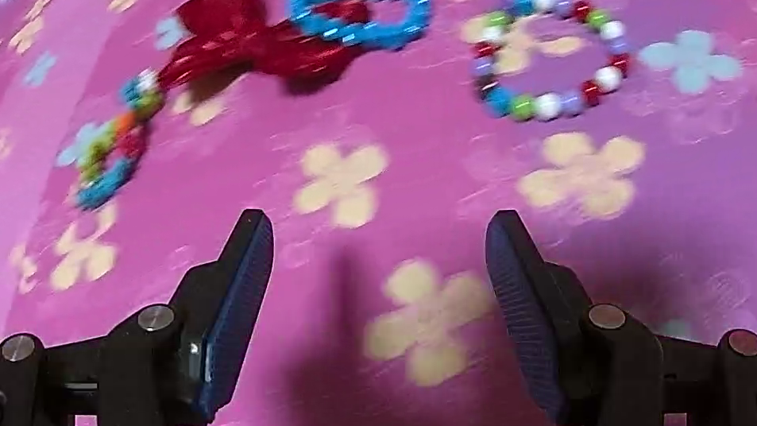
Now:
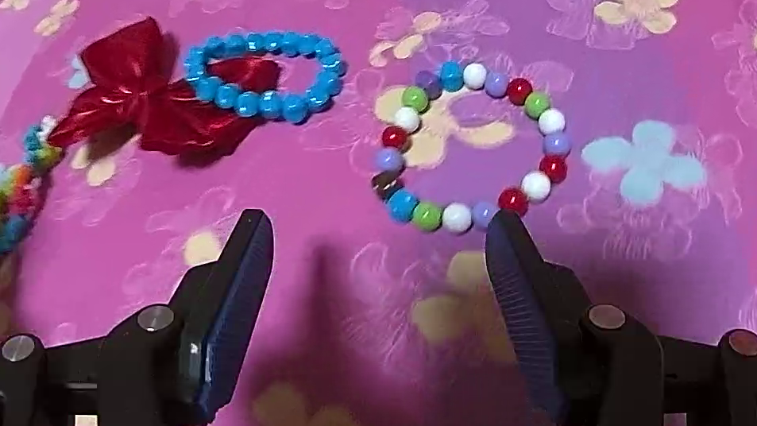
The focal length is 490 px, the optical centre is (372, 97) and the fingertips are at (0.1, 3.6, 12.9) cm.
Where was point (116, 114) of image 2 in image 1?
[221, 56]
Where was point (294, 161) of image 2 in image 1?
[399, 78]
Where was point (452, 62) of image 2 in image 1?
out of view
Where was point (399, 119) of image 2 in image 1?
[486, 38]
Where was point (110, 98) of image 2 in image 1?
[213, 43]
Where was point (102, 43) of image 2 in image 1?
[197, 0]
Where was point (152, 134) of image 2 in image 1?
[262, 68]
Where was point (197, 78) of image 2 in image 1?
[302, 16]
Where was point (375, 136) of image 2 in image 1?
[468, 53]
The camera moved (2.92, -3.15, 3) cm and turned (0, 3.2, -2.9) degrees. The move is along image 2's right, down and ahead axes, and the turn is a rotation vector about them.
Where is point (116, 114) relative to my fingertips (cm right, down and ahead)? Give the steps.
Same point in image 1: (221, 56)
Lens distortion: too large to triangulate
Estimated depth ≈ 19.3 cm
Right of the camera ≈ -11.2 cm
Down from the camera ≈ 0.7 cm
From the fingertips = (right, down, depth) − fingertips = (-11.2, 0.7, 19.3) − (0.1, 3.6, 12.9) = (-11.3, -2.9, 6.4) cm
Would the fingertips close on that exact spot? no
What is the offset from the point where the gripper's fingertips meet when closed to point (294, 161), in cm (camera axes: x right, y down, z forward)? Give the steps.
Same point in image 1: (399, 78)
Lens distortion: small
Without the rotation = (399, 78) rotated by (0, -3.2, 2.9) degrees = (373, 79)
Disparity in y = 79 − 161 = -82 px
Pixels from centre = 79 − 97 = -18 px
Depth = (focal length × move down − pixels from centre × move ahead) ÷ disparity = (490 × (-3.15) − (-18) × 3) ÷ (-82) = (-1543.5 − (-54)) ÷ (-82) = -1489.5 ÷ (-82) = 18.2 cm
Right of the camera = (x − centre x) × depth ÷ focal length = (294 − 372) × 18.2 ÷ 490 = -2.9 cm
Down from the camera = (y − centre y) × depth ÷ focal length = (161 − 97) × 18.2 ÷ 490 = 2.4 cm
From the fingertips = (right, down, depth) − fingertips = (-2.9, 2.4, 18.2) − (0.1, 3.6, 12.9) = (-3.0, -1.2, 5.3) cm
Would the fingertips close on that exact spot? no
